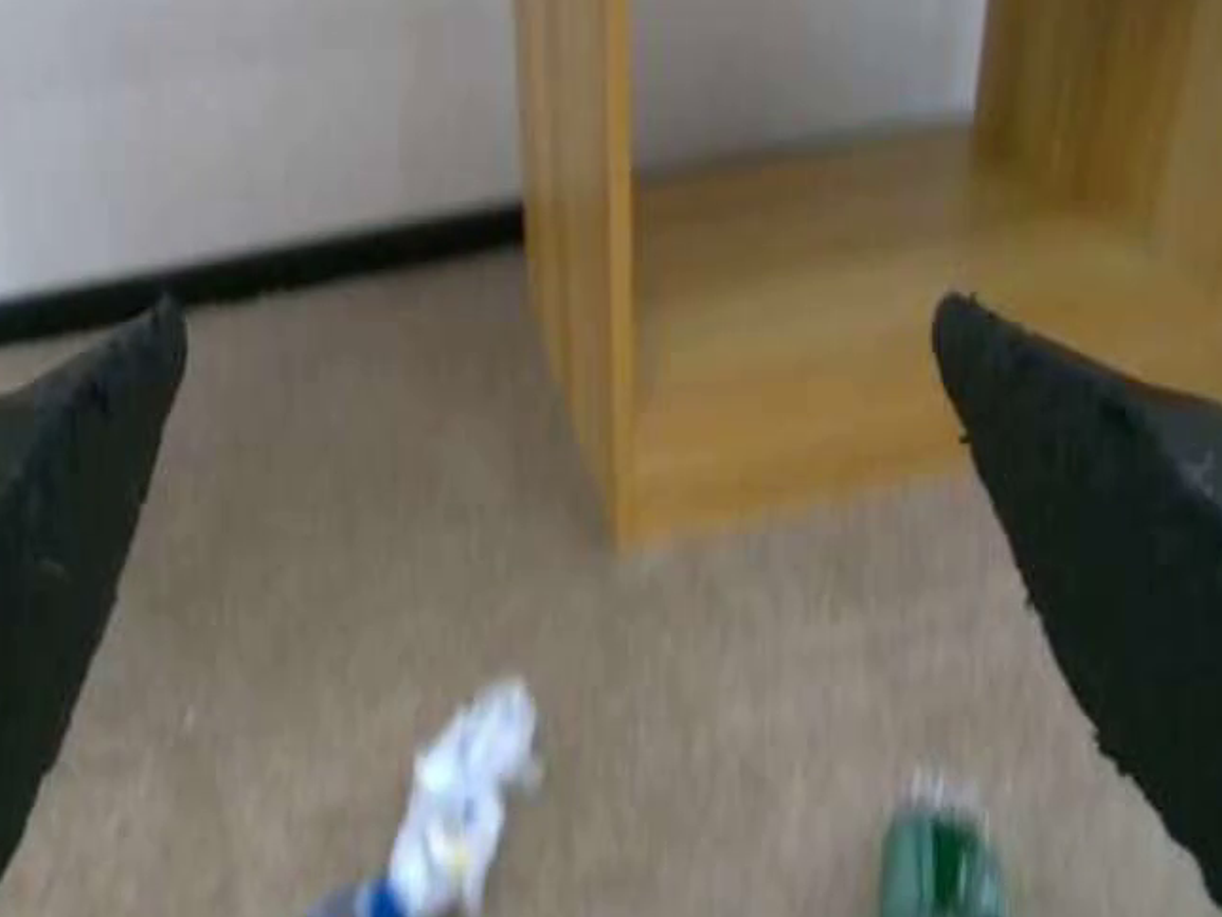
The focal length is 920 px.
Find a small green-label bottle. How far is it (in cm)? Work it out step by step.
Position in the image: (940, 864)
Edges: (880, 858), (998, 852)
Size in pixels = √((998 - 880)² + (858 - 852)²) = 118 px
Actual size ≈ 5.9 cm
Depth = focal length · actual size / size in pixels = 920 · 5.9 / 118 = 46.0 cm
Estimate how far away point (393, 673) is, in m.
0.667
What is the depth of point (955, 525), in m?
0.722
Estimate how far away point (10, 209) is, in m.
1.039
